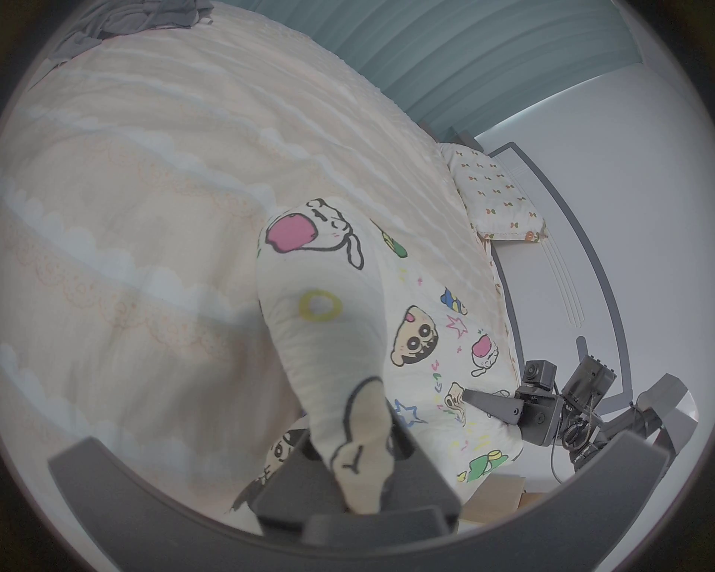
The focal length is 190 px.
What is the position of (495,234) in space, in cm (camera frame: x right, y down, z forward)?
(56.6, -20.9, 66.5)

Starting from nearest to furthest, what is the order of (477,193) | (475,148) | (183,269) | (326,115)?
(183,269) < (326,115) < (477,193) < (475,148)

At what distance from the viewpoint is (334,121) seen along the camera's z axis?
0.728 feet

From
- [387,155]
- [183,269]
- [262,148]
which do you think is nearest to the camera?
[183,269]

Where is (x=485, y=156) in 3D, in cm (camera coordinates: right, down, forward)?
(74.0, -73.9, 84.6)

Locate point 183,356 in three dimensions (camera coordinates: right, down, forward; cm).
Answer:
(-7.8, 3.2, 6.6)

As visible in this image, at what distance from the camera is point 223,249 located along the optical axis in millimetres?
95

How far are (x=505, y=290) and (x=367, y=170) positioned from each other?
2.752 feet

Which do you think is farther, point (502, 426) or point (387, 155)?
point (387, 155)

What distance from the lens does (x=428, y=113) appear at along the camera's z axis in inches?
41.22

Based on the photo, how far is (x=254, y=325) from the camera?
93mm

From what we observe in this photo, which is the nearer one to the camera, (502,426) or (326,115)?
(502,426)

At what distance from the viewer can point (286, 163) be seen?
5.58 inches

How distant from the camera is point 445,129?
3.777ft

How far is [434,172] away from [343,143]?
1.460 feet

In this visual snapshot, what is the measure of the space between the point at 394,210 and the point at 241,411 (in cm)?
24.9

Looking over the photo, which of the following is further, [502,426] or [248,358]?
[502,426]

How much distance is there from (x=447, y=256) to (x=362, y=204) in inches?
7.98

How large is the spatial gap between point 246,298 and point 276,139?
0.149 m

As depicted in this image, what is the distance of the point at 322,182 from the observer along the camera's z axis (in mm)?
163

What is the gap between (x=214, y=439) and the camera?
0.205 ft

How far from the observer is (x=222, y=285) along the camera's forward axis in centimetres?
8.9
